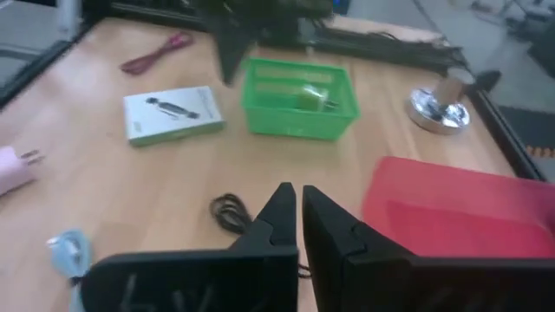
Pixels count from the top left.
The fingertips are 18.7 centimeters off the work surface.
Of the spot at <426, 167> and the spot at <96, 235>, the spot at <426, 167> is higher.
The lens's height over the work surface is 27.9 centimeters.
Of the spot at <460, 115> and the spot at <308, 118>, the spot at <460, 115> is lower.
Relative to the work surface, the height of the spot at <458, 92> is 5.9 centimeters.
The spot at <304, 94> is 3.2 centimeters above the work surface.
